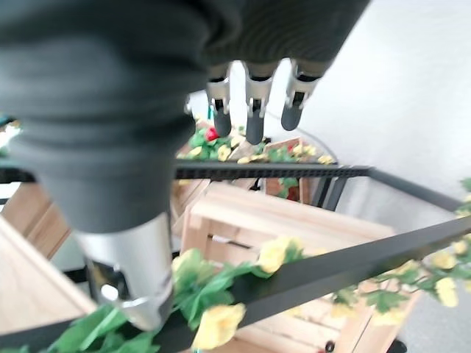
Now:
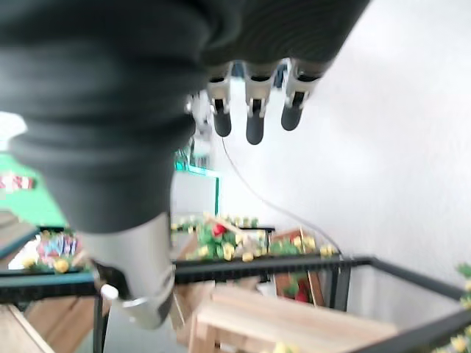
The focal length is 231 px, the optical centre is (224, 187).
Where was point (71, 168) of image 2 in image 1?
on the gripper
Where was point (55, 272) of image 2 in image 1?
hidden
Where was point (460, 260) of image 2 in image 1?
[466, 173]
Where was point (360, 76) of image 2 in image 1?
out of view
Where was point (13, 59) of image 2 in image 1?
on the gripper
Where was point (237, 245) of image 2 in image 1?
[233, 148]
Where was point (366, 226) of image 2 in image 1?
[373, 136]
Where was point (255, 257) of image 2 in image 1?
[251, 160]
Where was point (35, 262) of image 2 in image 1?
[2, 148]
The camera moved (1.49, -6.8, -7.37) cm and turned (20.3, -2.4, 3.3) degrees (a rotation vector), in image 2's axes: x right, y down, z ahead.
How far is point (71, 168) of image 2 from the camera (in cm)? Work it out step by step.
Match in image 1: it moves with the camera, so can't triangulate
Depth by eye ≈ 6.1 cm
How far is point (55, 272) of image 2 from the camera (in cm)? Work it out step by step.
Match in image 1: hidden, so can't triangulate
Depth by eye ≈ 59.2 cm
